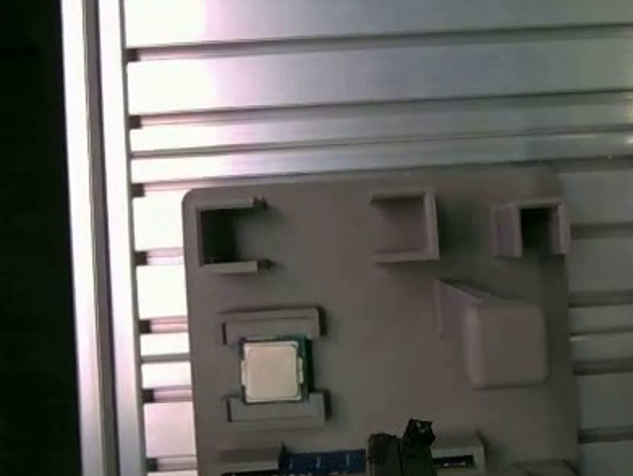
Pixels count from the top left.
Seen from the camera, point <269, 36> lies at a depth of fifteen inches.
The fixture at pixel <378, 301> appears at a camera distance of fifteen inches.
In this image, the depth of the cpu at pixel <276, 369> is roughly fourteen inches.
